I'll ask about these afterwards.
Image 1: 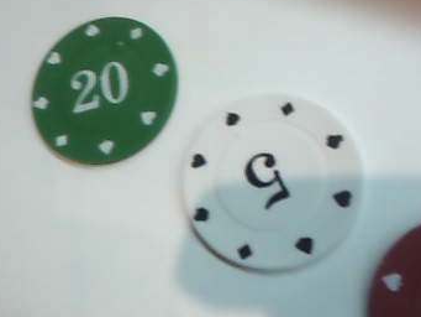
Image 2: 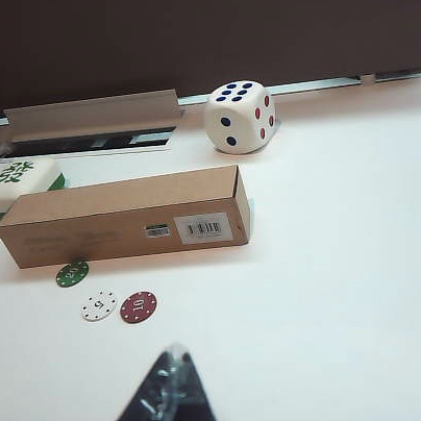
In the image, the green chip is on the left.
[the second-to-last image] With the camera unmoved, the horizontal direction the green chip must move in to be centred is right.
